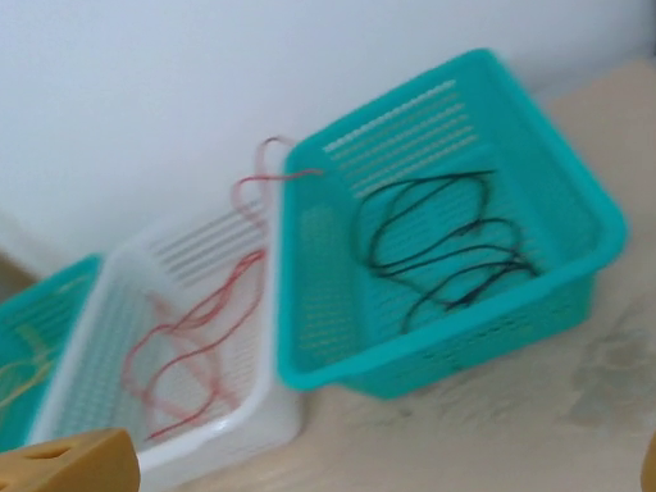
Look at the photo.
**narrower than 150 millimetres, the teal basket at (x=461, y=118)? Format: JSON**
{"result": false}

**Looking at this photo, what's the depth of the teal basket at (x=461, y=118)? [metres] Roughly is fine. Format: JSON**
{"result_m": 0.59}

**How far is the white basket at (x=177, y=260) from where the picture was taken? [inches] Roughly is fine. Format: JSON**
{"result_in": 26}

